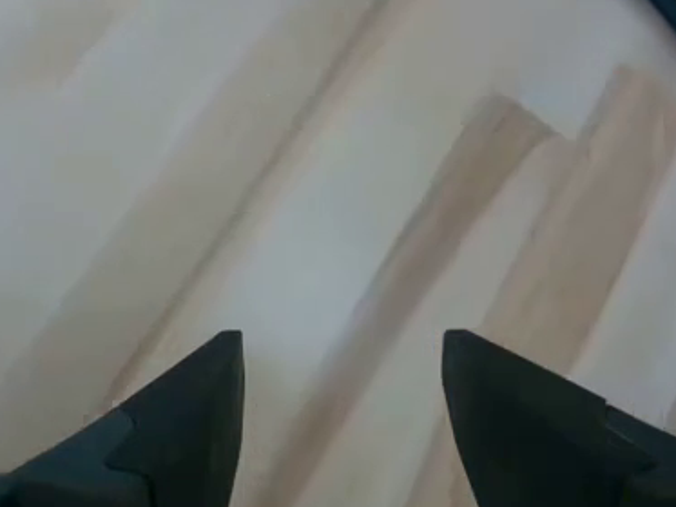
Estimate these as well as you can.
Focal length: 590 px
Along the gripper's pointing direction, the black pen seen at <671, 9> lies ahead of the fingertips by 7.2 in.
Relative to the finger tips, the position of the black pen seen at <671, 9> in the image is higher.
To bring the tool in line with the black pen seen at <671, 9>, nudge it right.
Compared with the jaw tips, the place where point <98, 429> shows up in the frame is lower.
